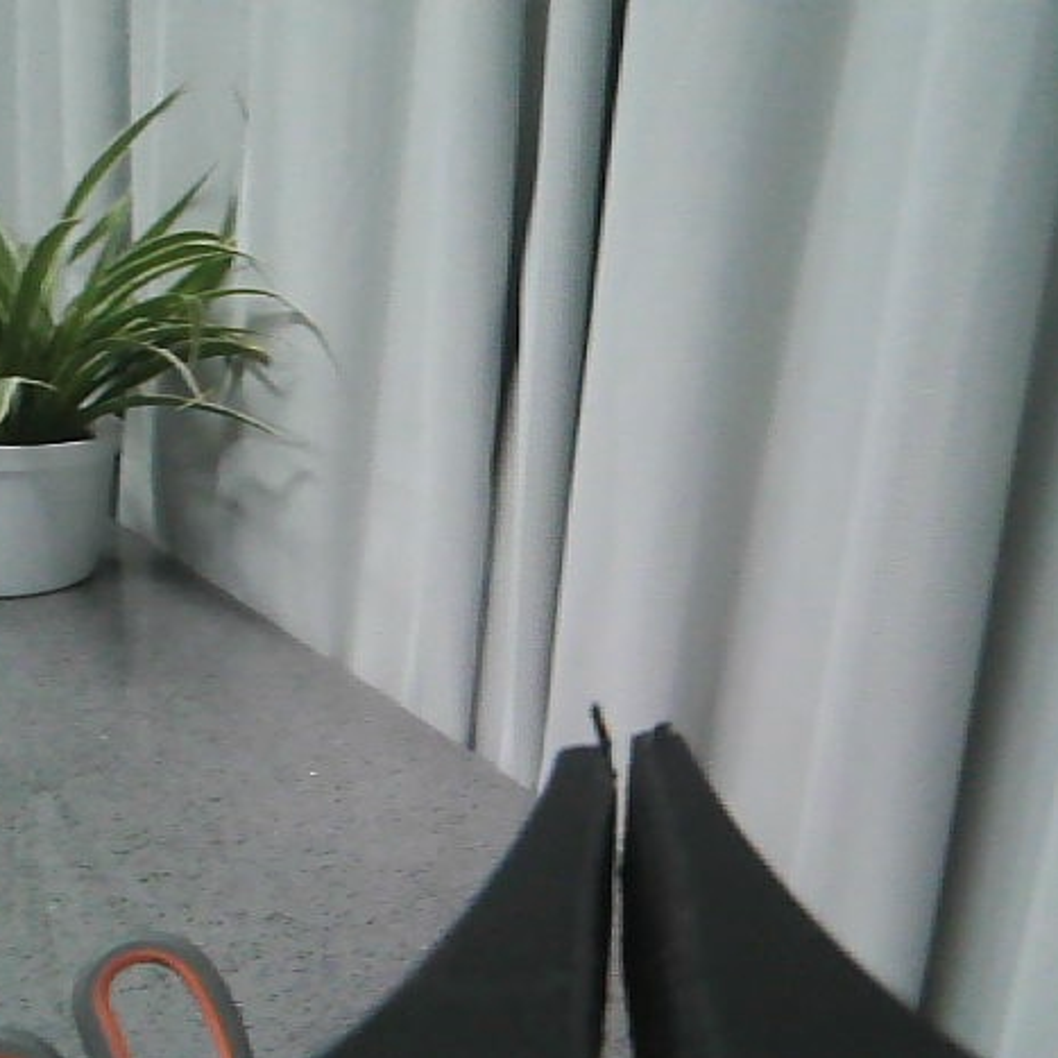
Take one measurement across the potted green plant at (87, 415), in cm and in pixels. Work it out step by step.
True size ≈ 33.0 cm
Opposite edges: (87, 171), (87, 574)
Size in pixels = 574 - 171 = 403 px
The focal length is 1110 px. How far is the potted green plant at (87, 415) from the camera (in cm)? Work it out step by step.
Depth = focal length × true size / size in pixels = 1110 × 33.0 / 403 = 90.9 cm
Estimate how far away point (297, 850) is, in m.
0.61
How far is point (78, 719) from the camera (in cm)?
72.1
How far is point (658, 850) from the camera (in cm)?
9.0
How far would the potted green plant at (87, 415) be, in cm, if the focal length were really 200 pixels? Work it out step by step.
Depth = focal length × true size / size in pixels = 200 × 33.0 / 403 = 16.4 cm
